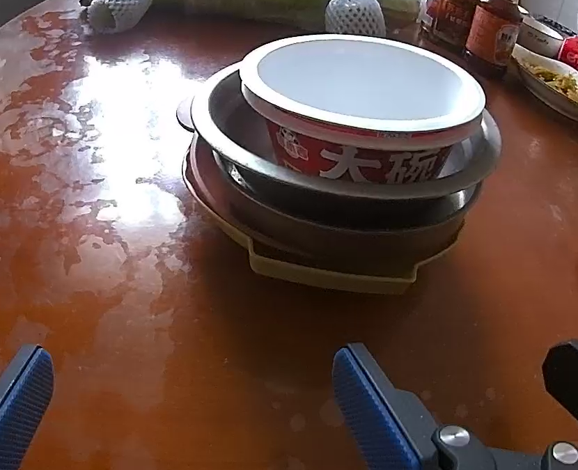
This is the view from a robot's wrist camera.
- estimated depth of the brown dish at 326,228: 16.2 cm.
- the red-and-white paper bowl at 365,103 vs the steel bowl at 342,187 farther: The red-and-white paper bowl.
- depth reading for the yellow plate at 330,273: 17.5 cm.
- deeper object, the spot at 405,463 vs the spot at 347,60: The spot at 347,60.
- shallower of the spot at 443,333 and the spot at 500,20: The spot at 443,333.
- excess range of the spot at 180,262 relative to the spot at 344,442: 4.5 cm.
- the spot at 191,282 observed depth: 19.3 cm.
